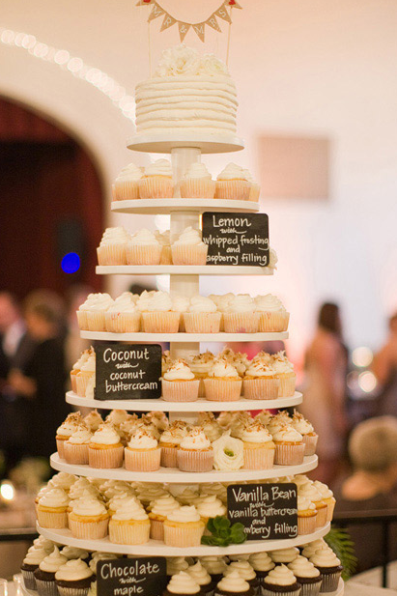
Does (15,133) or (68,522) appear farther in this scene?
(15,133)

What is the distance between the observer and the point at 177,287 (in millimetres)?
3126

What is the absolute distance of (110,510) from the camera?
9.25ft

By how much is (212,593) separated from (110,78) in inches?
253

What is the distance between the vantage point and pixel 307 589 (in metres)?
2.80

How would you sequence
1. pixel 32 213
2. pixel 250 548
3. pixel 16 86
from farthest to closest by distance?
pixel 32 213 > pixel 16 86 > pixel 250 548

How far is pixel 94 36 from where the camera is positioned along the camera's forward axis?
837cm

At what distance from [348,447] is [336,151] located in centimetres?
306

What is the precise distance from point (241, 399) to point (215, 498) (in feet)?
1.05

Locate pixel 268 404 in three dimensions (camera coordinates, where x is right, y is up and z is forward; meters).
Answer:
(0.21, -0.32, 2.86)

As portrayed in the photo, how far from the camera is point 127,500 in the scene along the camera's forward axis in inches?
108

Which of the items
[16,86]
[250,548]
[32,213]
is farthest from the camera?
[32,213]

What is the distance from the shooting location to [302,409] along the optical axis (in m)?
8.02

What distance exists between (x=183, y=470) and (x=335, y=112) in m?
7.15

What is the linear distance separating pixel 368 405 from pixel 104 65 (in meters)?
3.90

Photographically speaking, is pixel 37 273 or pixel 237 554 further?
pixel 37 273

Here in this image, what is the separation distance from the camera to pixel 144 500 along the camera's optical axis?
2.94 metres

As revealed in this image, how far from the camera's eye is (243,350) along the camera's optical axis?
7.86 metres

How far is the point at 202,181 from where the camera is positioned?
2.92 meters

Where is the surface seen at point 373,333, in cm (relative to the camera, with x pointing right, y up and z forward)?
(179, -37, 970)

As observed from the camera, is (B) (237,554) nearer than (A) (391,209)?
Yes

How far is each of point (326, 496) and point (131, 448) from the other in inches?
26.5

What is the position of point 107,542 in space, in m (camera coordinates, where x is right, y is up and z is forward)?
(-0.27, -0.71, 2.72)
